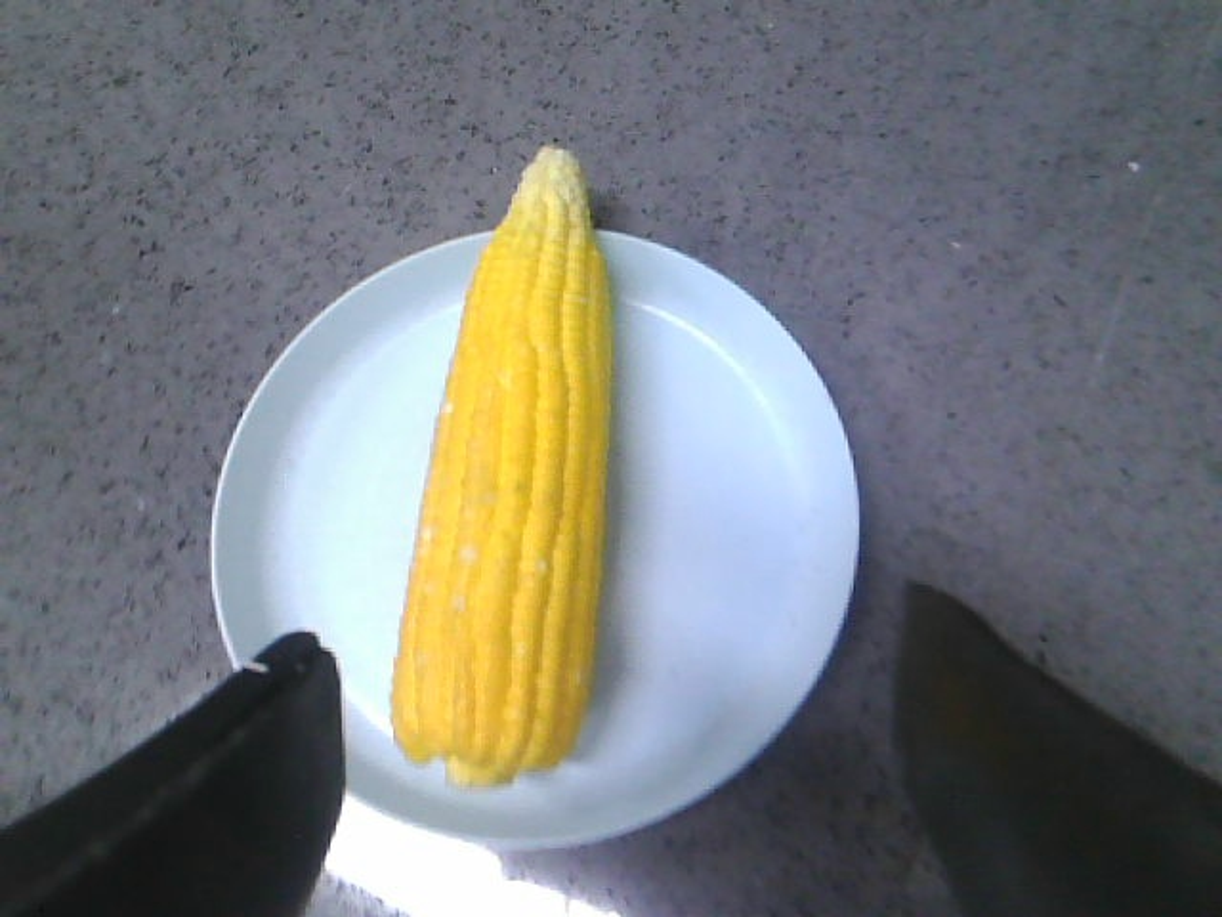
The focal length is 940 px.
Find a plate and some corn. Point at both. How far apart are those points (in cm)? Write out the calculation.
Plate: pixel (732, 488), depth ≈ 28.4 cm
Corn: pixel (493, 663), depth ≈ 22.8 cm
Difference in the image plane ≈ 7.6 cm
Depth difference = 28.4 − 22.8 = 5.6 cm
Distance = √(difference in the image plane² + depth difference²) = √(7.6² + 5.6²) = 9.4 cm
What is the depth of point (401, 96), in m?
0.340
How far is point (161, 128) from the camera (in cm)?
34.0
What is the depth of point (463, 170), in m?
0.329
